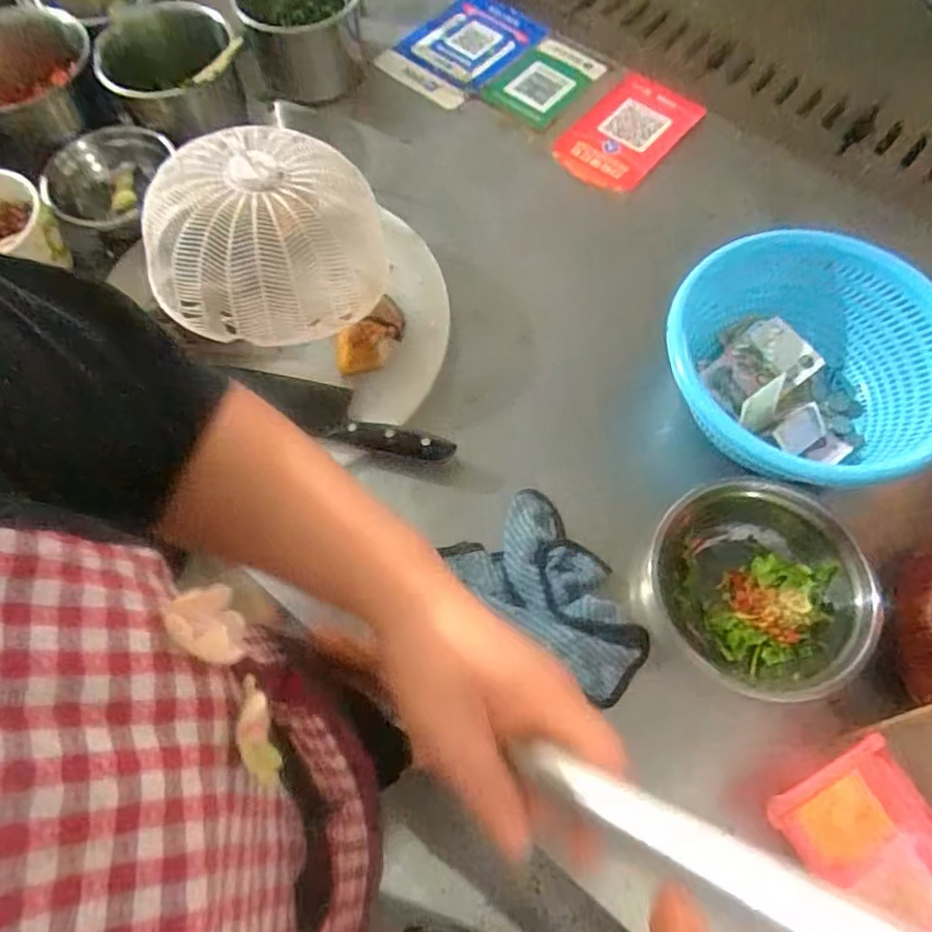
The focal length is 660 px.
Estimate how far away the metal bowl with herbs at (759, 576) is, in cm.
56.5
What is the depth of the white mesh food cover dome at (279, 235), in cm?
66.0
